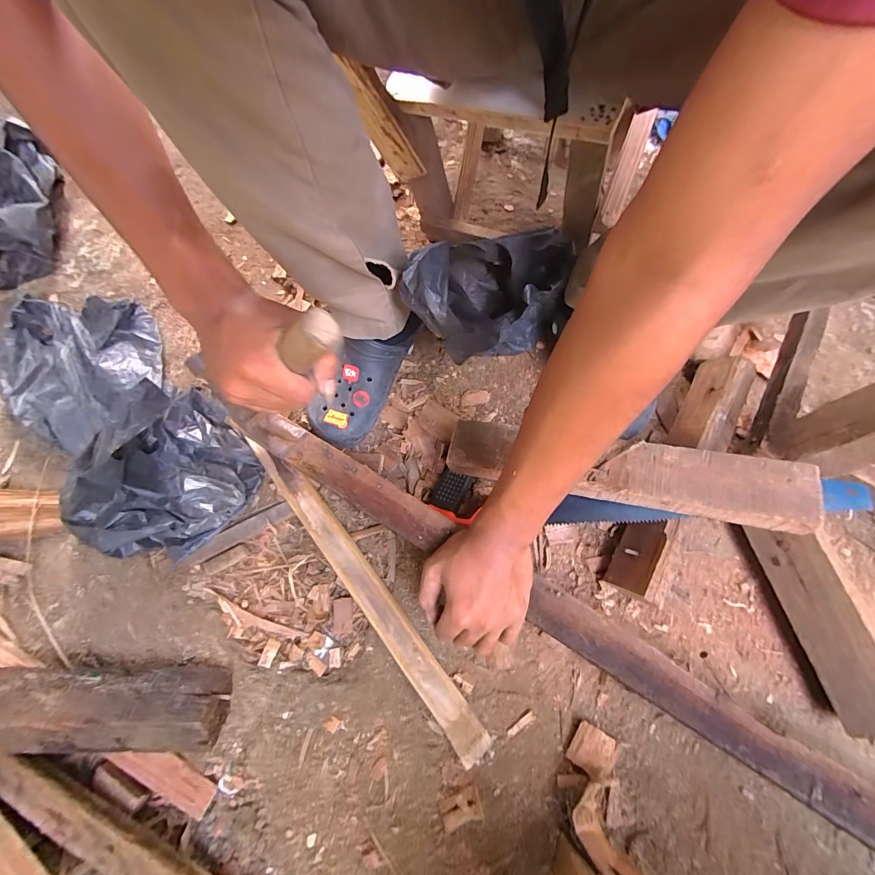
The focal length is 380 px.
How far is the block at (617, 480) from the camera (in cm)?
41.0
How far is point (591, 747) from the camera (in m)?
0.374
